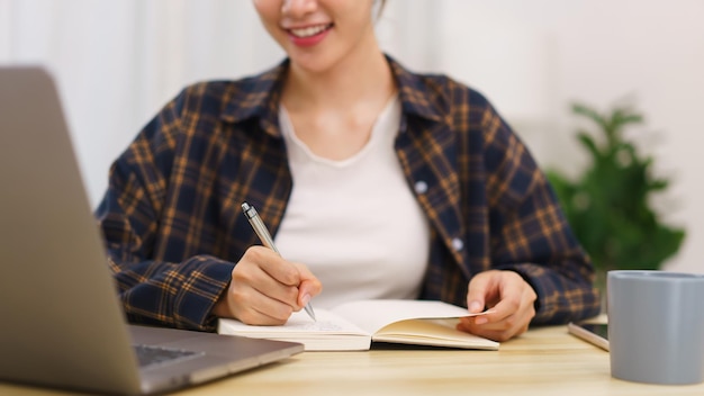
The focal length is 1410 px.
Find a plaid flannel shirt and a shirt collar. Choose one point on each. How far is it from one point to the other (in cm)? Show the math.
Plaid flannel shirt: pixel (251, 165), depth ≈ 172.6 cm
Shirt collar: pixel (271, 87), depth ≈ 176.6 cm
Offset in the image plane ≈ 10.2 cm
Depth offset = 176.6 - 172.6 = 4.0 cm
Distance = sqrt(offset in the image plane^2 + depth offset^2) = sqrt(10.2^2 + 4.0^2) = 11.0 cm
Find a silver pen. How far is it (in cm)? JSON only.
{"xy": [265, 239], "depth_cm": 137.7}
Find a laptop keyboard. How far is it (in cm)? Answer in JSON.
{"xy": [162, 354], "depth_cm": 115.0}
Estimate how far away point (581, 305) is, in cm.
161.2
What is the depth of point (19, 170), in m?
1.01
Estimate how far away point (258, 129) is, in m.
1.75
